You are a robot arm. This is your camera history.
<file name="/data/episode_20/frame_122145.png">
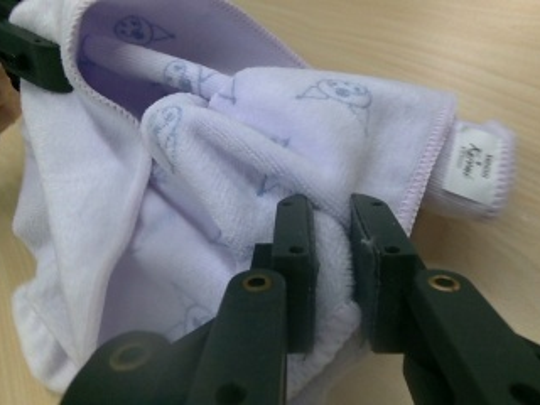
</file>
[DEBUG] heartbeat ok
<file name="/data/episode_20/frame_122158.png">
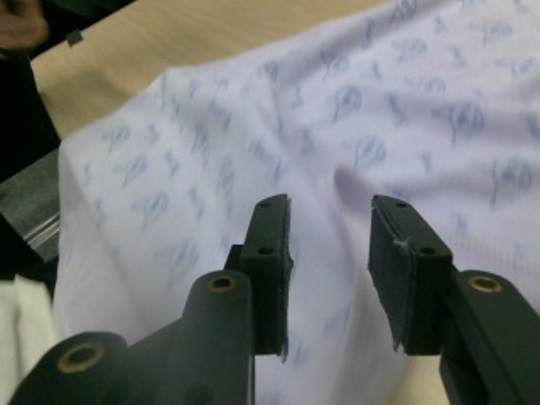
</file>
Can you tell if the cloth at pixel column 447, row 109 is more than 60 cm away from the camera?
no
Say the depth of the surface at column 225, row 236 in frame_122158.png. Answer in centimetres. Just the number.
22.1
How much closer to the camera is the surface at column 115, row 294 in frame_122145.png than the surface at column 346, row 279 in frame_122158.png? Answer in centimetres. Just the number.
5.7
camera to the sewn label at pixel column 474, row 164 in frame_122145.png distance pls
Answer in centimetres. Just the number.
13.4
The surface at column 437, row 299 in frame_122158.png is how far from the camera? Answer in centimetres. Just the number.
7.1
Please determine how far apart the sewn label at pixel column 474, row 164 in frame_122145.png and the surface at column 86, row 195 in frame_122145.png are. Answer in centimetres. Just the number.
15.0
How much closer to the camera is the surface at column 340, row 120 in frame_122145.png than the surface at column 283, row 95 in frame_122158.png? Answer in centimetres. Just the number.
16.9
